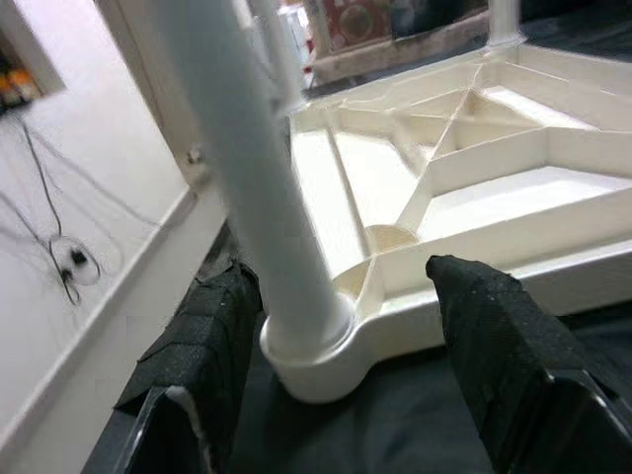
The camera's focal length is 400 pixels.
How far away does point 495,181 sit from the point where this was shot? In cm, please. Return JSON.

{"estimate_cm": 27.8}

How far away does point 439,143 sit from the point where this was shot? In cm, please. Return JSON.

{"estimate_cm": 30.4}

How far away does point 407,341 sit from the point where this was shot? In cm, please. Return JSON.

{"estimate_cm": 17.7}

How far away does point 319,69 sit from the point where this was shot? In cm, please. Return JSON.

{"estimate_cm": 104.5}

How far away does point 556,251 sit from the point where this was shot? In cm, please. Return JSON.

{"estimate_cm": 18.9}

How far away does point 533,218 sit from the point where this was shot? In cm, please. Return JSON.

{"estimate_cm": 18.4}

